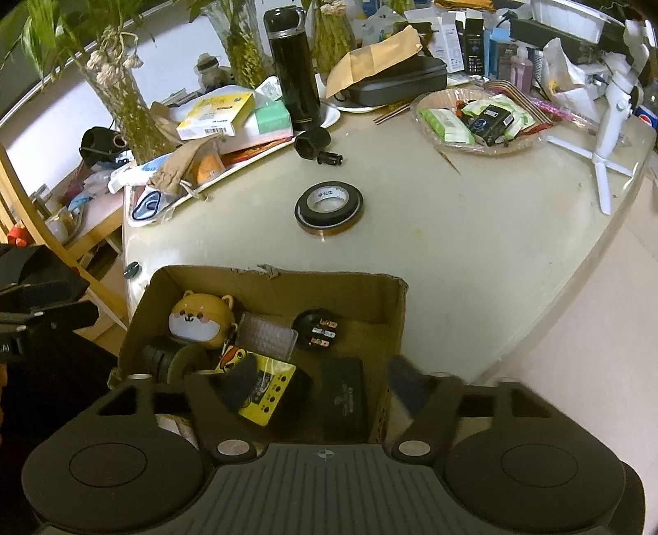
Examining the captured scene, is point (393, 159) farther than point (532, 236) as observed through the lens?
Yes

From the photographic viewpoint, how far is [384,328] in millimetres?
275

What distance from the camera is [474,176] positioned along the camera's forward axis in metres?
0.383

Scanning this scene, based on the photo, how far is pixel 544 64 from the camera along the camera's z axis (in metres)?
0.411

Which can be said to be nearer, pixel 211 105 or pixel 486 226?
pixel 486 226

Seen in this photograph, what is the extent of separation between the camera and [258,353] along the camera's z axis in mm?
269

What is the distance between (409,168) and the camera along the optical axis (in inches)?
16.24

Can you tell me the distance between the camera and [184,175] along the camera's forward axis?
415 mm

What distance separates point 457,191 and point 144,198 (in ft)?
1.490

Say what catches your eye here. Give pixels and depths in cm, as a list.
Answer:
- tape roll (329, 208): 37.1 cm
- table (472, 230): 33.3 cm
- black case (343, 397): 23.2 cm

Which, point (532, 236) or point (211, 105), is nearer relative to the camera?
point (532, 236)

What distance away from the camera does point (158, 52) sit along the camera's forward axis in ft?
2.304

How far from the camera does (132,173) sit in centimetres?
50.4

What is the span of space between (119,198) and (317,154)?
627 mm

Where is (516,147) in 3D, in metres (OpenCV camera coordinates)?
(0.300, -0.217, 0.382)

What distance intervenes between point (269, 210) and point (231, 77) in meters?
0.657

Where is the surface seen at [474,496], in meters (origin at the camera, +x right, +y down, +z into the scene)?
(0.026, 0.037, 0.040)

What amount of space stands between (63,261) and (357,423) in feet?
2.391
